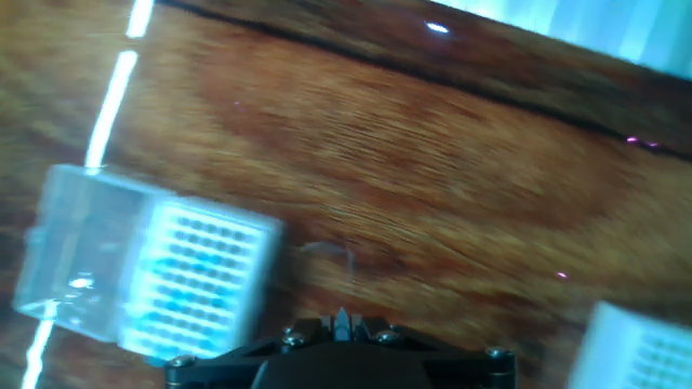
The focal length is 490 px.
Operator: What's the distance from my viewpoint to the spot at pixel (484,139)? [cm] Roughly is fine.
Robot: 32 centimetres
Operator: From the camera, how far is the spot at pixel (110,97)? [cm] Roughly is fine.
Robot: 34 centimetres
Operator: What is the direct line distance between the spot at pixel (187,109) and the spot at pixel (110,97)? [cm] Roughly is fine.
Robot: 6 centimetres
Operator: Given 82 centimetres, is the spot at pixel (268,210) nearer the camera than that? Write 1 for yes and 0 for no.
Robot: 1
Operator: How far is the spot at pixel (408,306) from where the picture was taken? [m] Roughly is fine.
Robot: 0.33 metres
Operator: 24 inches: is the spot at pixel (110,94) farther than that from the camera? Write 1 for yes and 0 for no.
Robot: 0
